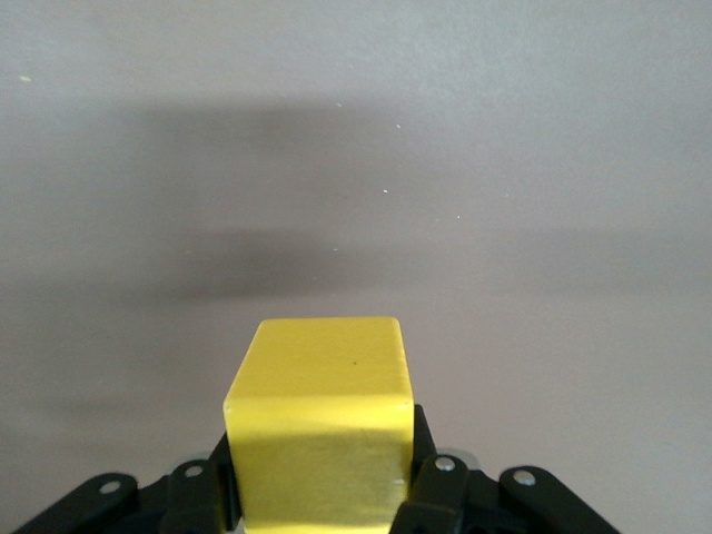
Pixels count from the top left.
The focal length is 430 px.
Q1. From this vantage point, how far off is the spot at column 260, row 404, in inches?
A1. 4.7 inches

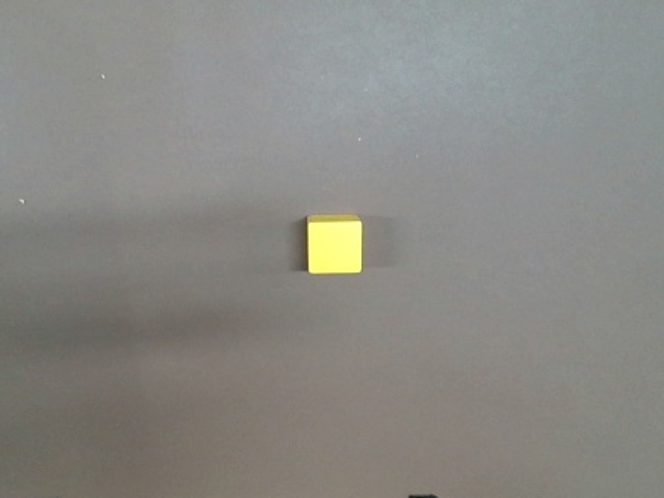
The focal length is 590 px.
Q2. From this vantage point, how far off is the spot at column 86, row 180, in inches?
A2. 22.8 inches

